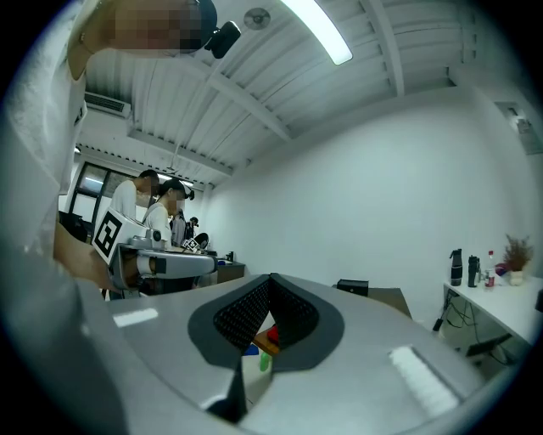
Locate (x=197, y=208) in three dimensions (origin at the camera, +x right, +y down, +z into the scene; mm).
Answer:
(-2462, -166, 3885)

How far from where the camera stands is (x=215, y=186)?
3715mm

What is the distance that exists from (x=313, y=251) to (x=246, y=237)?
1207 mm

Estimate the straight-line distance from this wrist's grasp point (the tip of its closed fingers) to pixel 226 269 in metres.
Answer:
2.01

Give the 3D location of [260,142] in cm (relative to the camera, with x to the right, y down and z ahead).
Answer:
(-20.1, -129.7, 215.6)

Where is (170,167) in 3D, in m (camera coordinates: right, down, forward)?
(-2.319, -1.052, 2.411)

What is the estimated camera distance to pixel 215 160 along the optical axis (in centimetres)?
268.1

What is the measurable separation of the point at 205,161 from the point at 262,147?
1330mm

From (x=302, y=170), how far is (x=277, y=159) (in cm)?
58.3

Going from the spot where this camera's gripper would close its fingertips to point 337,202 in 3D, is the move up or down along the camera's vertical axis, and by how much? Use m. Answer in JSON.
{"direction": "up", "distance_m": 0.164}

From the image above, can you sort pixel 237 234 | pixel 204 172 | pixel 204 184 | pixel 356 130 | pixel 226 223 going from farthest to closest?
1. pixel 204 184
2. pixel 204 172
3. pixel 226 223
4. pixel 237 234
5. pixel 356 130

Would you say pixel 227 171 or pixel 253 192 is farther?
pixel 227 171

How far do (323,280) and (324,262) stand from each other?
18.1cm

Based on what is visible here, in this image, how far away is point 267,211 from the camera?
1892 millimetres

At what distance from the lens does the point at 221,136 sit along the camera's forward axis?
201.1 cm

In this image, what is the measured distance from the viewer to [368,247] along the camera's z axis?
0.94 meters

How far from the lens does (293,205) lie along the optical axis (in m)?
1.59

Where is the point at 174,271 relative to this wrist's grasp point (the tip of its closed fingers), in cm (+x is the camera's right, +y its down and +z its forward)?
(-11.2, 1.7, 2.0)

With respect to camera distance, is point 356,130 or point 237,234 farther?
point 237,234

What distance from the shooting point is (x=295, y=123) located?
1.72 meters

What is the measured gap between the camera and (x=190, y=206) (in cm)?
373.4

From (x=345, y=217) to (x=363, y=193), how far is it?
28.3 cm

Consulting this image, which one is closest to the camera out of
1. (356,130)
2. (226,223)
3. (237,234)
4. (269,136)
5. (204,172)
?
(356,130)

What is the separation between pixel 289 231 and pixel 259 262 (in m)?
0.69

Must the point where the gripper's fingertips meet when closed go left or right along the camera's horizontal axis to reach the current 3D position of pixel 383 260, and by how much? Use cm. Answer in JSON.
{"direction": "right", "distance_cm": 93.2}

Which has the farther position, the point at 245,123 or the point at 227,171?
the point at 227,171

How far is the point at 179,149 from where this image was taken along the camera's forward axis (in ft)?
7.08
